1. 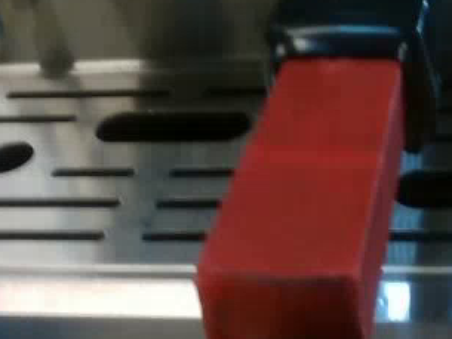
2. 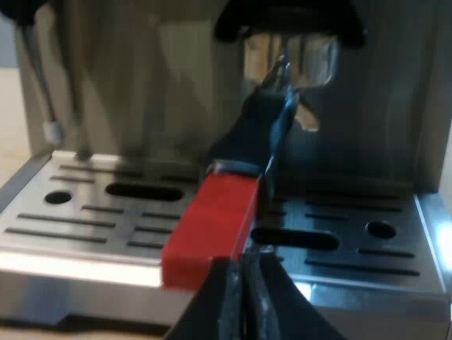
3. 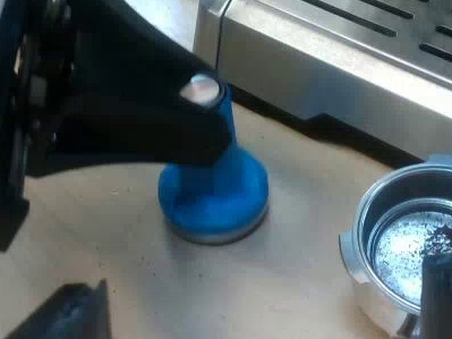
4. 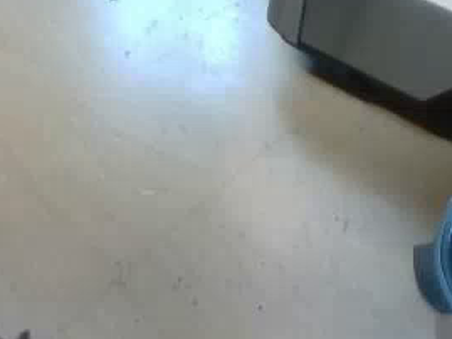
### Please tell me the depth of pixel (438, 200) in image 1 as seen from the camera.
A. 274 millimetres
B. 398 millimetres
A

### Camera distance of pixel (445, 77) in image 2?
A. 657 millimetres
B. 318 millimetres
B

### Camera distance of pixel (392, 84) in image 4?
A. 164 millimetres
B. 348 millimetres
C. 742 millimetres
B

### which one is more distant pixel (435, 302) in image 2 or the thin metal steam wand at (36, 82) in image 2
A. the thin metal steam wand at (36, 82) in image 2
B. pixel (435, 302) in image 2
A

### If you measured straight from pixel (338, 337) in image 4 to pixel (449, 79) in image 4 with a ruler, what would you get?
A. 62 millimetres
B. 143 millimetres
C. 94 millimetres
C

